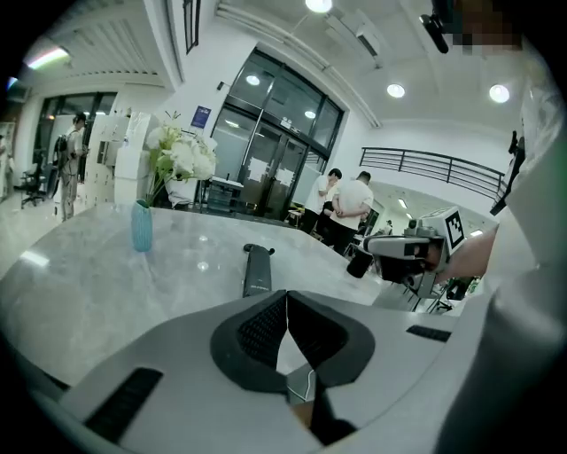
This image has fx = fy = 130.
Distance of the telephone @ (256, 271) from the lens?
Depth: 270 mm.
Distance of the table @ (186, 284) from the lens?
Depth: 225 mm.
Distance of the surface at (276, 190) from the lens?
Depth: 3558 mm.
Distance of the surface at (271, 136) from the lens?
Depth: 2999 mm.
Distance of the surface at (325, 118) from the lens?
Depth: 3377 mm.
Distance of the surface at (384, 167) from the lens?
Depth: 3534 mm.
